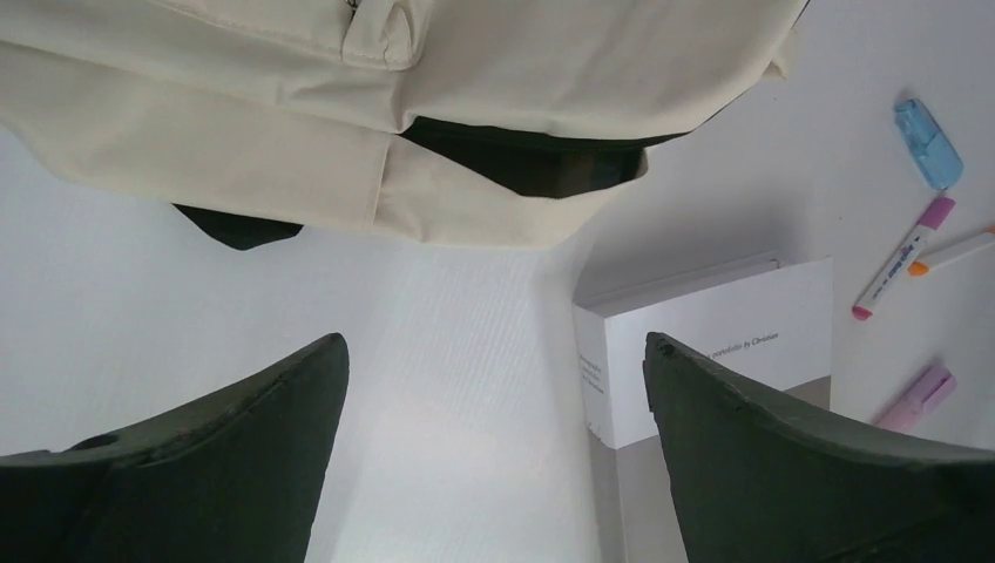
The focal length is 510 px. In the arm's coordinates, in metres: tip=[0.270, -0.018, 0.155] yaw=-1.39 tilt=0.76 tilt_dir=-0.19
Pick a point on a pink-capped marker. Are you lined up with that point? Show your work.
Pink-capped marker: at (934, 216)
Going straight down, the gripper lands at: (413, 271)
Error right in the image ~ 0.423 m
Error up in the image ~ 0.021 m
Image right, in the arm's axes = (cos(yaw), sin(yaw)) = (cos(-1.39), sin(-1.39)) = (0.180, -0.984)
Image up, in the arm's axes = (-sin(yaw), cos(yaw)) = (0.984, 0.180)
Move = error right * image right + error up * image up = 0.423 * (0.180, -0.984) + 0.021 * (0.984, 0.180) = (0.097, -0.412) m
Goal = tip + move = (0.270, -0.018) + (0.097, -0.412) = (0.367, -0.430) m
Length of the move = sqrt(0.097**2 + (-0.412)**2) = 0.423 m
Lined up (within 0.02 m)? 0.423 >= 0.02, so no
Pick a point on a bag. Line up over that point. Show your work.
Bag: at (312, 112)
Going straight down, the gripper lands at: (413, 271)
Error right in the image ~ -0.048 m
Error up in the image ~ 0.082 m
Image right, in the arm's axes = (cos(yaw), sin(yaw)) = (cos(-1.39), sin(-1.39)) = (0.180, -0.984)
Image up, in the arm's axes = (-sin(yaw), cos(yaw)) = (0.984, 0.180)
Move = error right * image right + error up * image up = -0.048 * (0.180, -0.984) + 0.082 * (0.984, 0.180) = (0.072, 0.062) m
Goal = tip + move = (0.270, -0.018) + (0.072, 0.062) = (0.342, 0.044) m
Length of the move = sqrt(0.072**2 + 0.062**2) = 0.095 m
Lined up before the move (within 0.02 m)? 0.095 >= 0.02, so no
